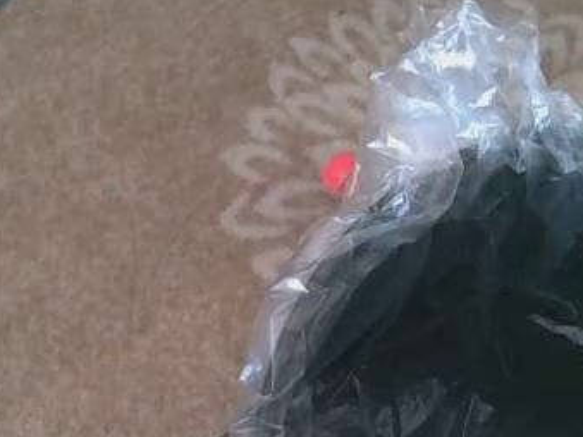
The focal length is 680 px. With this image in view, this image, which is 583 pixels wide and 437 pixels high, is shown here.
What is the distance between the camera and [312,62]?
62.6cm

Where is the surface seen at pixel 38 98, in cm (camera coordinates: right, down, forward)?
(-21.2, -10.0, 56.1)

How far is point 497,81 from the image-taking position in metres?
0.198

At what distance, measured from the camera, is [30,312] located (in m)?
0.475

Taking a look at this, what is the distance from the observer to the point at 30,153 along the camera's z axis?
536mm

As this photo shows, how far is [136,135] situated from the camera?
56.1 cm

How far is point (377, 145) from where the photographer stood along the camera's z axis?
201mm

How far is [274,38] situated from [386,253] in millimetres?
476

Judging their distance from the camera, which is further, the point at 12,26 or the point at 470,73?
the point at 12,26

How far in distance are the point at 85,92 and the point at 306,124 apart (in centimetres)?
19.0

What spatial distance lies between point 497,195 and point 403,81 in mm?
43

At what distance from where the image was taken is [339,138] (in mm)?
592

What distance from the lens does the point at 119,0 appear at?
2.046 feet

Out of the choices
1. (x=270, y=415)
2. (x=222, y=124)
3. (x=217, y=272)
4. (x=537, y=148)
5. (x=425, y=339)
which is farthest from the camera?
(x=222, y=124)

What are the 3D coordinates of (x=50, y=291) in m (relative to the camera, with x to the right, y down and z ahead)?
(-0.179, 0.054, 0.485)

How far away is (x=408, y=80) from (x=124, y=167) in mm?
377

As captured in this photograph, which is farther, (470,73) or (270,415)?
(470,73)
